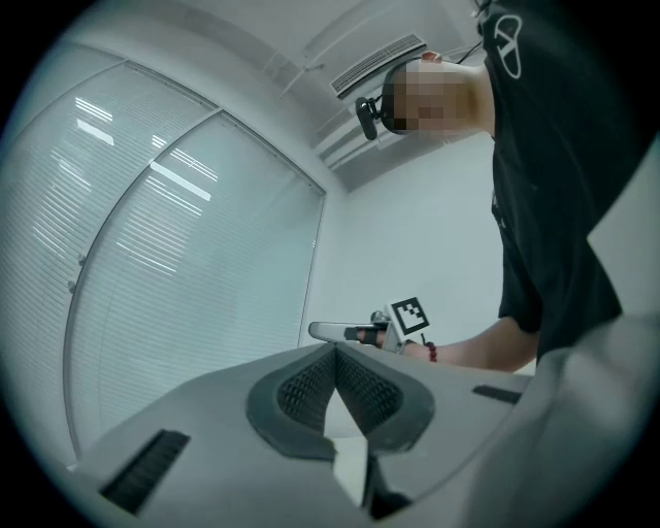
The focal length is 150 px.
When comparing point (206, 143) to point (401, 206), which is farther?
point (401, 206)

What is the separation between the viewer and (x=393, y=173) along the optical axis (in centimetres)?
130.9

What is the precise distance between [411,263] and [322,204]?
0.885 m

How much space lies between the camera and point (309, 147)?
1.339 m

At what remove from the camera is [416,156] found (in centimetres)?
120.8

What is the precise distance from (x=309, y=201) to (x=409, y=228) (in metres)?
0.794

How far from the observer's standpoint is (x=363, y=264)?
1128 mm

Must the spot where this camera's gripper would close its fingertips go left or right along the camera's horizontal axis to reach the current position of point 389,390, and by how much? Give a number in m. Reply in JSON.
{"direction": "right", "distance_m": 0.019}

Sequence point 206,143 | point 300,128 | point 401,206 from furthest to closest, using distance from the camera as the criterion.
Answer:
point 300,128 → point 401,206 → point 206,143

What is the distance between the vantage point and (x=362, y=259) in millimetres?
1155

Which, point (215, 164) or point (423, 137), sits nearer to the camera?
point (215, 164)

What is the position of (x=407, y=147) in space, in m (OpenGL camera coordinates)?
(0.829, 1.253, -1.327)

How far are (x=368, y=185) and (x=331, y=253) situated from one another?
858 millimetres

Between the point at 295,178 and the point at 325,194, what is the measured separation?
323 mm

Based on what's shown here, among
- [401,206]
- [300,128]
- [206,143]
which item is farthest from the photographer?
[300,128]

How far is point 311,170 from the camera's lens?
50.35 inches

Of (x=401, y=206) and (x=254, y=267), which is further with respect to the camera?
(x=401, y=206)

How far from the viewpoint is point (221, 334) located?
575 millimetres

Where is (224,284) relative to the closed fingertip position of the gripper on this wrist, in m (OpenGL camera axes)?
(-0.500, -0.036, -0.529)

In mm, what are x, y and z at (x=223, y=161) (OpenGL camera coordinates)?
(-634, 616, -713)

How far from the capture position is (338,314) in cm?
108.7

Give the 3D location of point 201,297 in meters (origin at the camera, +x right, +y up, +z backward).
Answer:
(-0.555, -0.141, -0.552)

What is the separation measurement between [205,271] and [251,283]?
8.86 inches

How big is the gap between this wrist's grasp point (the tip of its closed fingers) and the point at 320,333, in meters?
0.128

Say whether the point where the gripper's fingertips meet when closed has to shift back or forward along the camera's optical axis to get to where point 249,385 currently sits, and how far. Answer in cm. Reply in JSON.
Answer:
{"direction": "back", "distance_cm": 5.5}

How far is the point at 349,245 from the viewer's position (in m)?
1.304

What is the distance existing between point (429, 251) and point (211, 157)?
140.9 centimetres
